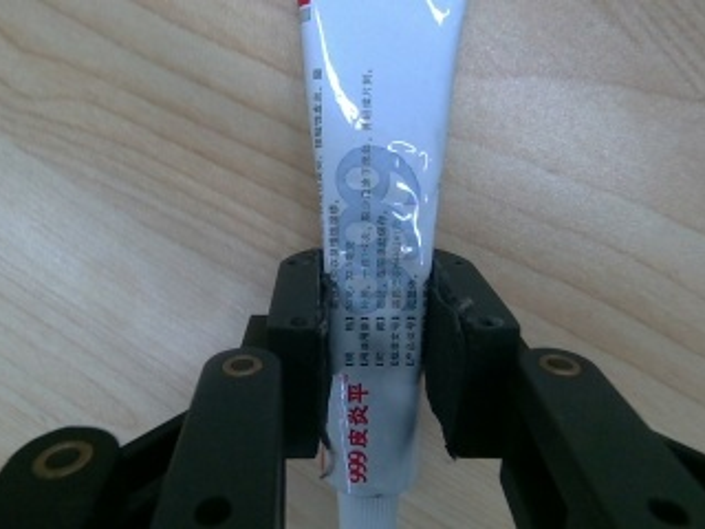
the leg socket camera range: Not in this picture.
viewer distance to the surface at (558, 234): 10.5 cm.
white ointment tube position in the image: (380, 166)
